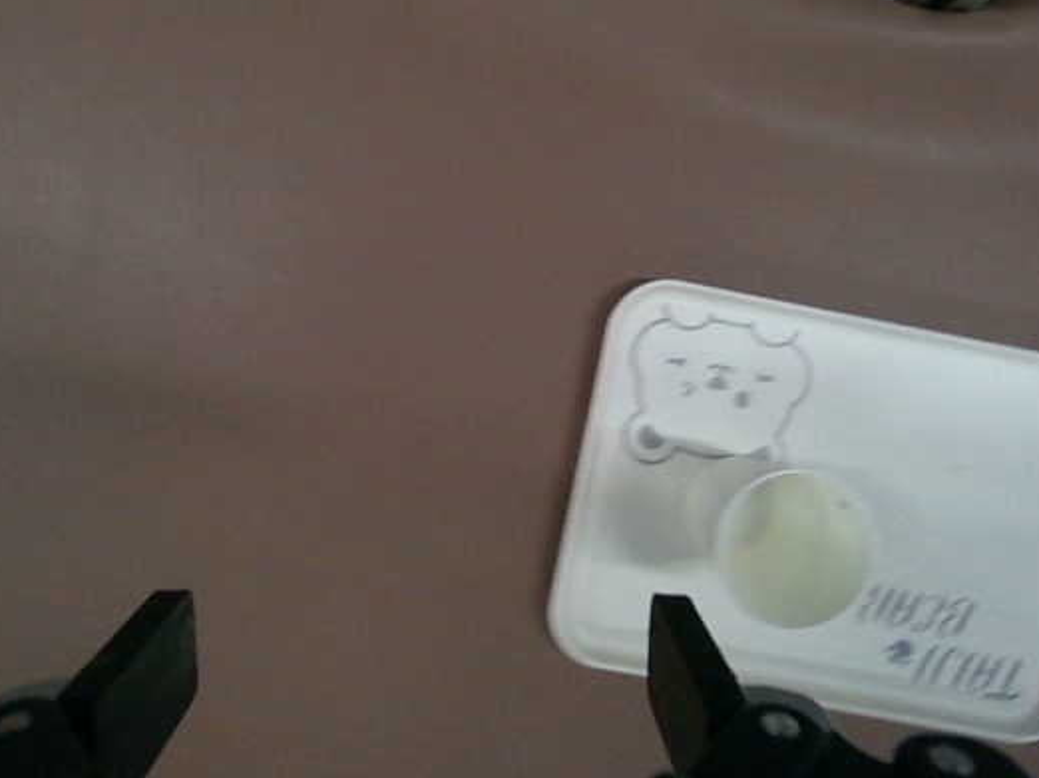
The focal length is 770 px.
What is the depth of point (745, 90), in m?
0.427
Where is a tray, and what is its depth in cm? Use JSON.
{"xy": [1002, 434], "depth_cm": 43.7}
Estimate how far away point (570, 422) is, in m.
0.434
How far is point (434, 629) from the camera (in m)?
0.439
